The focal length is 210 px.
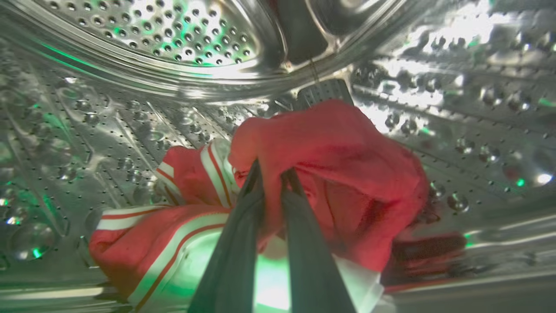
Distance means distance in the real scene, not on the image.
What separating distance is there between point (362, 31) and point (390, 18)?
3.7 centimetres

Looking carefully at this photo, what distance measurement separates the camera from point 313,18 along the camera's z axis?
286mm

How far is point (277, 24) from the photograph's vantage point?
11.27 inches

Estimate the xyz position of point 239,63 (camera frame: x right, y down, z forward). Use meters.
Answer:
(-0.054, -0.126, 0.308)

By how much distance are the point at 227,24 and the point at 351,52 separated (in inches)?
7.03

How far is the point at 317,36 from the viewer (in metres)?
0.304

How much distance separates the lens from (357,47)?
0.305 meters

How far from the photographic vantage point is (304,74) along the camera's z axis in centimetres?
33.2

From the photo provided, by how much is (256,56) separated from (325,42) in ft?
0.337

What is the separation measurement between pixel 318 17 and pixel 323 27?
0.016 metres

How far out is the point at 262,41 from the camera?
29.9cm

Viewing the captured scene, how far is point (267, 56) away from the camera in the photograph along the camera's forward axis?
0.315m

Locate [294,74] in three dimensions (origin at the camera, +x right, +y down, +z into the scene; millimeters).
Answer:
(27, -118, 333)

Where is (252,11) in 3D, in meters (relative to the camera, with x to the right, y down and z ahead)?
(-0.032, -0.178, 0.271)

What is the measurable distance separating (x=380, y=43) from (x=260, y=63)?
0.170 meters

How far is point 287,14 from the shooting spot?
0.279 meters

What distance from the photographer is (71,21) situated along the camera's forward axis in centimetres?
21.9
